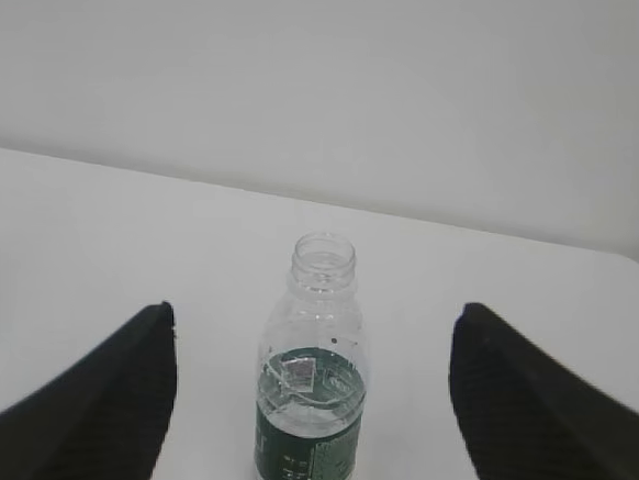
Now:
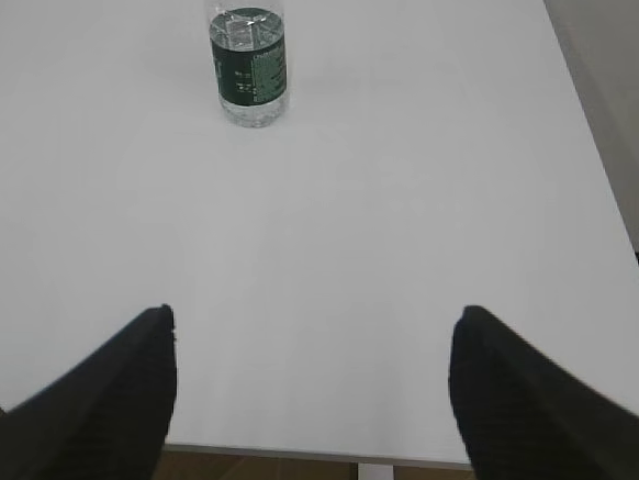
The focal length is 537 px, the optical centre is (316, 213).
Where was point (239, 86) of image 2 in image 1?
[288, 472]
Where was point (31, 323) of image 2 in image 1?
out of view
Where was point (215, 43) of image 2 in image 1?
[262, 410]
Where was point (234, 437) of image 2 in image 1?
out of view
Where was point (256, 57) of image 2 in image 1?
[320, 445]
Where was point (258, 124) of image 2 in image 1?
out of view
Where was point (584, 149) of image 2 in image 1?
out of view
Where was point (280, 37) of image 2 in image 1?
[358, 415]
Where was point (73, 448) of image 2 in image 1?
on the gripper
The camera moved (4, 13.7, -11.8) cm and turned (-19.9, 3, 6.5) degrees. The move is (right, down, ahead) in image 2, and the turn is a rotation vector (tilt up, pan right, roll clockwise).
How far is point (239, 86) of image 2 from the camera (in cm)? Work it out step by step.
Same point in image 1: (288, 472)
Lens distortion: small
Without the rotation = (288, 472) rotated by (19.9, -3, -6.5) degrees = (280, 272)
Parallax in y = 272 − 86 = 186 px
Pixels from centre = 272 − 213 = 59 px
Depth = (focal length × move down − pixels from centre × move ahead) / parallax = (537 × 13.7 − 59 × (-11.8)) / 186 = (7356.9 − (-696.2)) / 186 = 8053.1 / 186 = 43.3 cm
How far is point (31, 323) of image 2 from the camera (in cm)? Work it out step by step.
Same point in image 1: out of view, so can't triangulate
Depth by eye ≈ 35.6 cm
